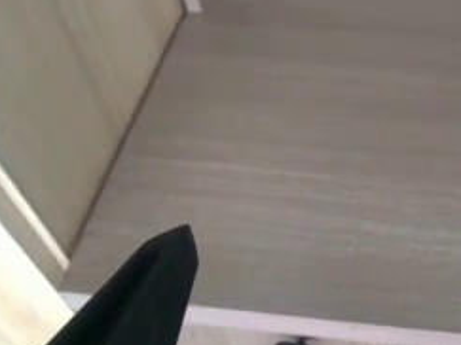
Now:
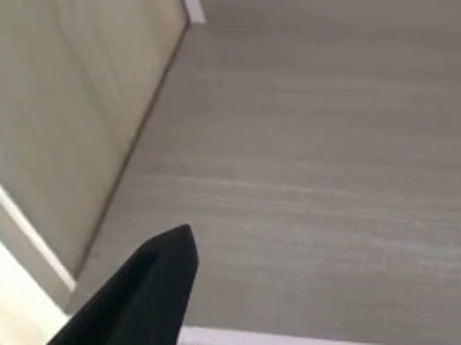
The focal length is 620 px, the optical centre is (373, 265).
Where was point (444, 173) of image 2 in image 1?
[434, 160]
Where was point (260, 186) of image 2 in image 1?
[253, 170]
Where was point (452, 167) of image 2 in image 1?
[441, 155]
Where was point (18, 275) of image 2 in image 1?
[12, 252]
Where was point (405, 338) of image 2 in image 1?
[392, 318]
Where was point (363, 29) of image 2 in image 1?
[356, 20]
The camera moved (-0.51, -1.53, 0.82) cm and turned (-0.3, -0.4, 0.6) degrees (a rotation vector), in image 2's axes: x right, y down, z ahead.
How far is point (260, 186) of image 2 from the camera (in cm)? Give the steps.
Match in image 1: (253, 170)
Lens distortion: small
Without the rotation = (253, 170) rotated by (0.3, 0.4, -0.6) degrees = (256, 168)
Disparity in y = 168 - 186 = -18 px
Pixels from centre = 168 - 265 = -97 px
Depth = (focal length * move down - pixels from centre * move ahead) / disparity = (620 * (-1.53) - (-97) * 0.82) / (-18) = (-948.6 - (-79.54)) / (-18) = -869.06 / (-18) = 48.3 cm
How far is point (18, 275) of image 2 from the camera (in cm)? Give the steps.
Match in image 1: (12, 252)
Lens distortion: too large to triangulate
Depth by eye ≈ 40.1 cm
